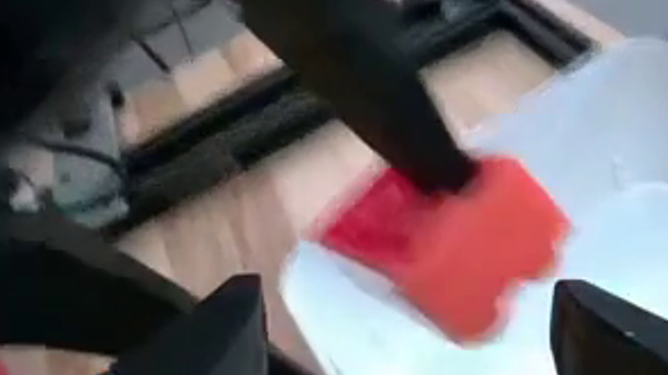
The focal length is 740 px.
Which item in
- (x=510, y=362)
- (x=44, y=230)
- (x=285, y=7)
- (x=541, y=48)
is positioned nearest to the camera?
(x=44, y=230)

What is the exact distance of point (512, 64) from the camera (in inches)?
18.70

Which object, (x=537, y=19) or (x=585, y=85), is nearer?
(x=585, y=85)

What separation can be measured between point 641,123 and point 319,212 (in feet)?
0.64

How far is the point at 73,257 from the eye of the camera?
0.12 m

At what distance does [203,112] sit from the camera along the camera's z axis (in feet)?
1.84

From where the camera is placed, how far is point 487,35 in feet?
1.65

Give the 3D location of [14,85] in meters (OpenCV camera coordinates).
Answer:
(-0.051, -0.016, 0.119)

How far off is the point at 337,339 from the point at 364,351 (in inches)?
1.35

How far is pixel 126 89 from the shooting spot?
65.4cm

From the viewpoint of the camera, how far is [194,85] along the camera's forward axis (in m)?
0.62

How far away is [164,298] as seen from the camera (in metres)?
0.14

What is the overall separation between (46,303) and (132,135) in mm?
475

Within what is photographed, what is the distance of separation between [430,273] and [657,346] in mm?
61

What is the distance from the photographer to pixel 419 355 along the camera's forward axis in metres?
0.35

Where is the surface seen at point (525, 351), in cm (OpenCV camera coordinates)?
(8.7, 7.4, 33.1)

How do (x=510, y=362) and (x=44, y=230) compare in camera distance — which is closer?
(x=44, y=230)

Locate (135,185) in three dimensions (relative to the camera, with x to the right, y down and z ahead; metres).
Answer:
(-0.140, -0.002, 0.522)

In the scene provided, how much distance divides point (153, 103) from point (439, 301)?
1.700 feet

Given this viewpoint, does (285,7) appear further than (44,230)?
Yes

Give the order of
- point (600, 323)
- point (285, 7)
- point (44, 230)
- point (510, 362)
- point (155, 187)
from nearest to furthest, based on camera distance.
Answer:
point (600, 323)
point (44, 230)
point (285, 7)
point (510, 362)
point (155, 187)

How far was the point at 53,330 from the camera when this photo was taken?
0.13 meters

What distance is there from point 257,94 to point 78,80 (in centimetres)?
42.7
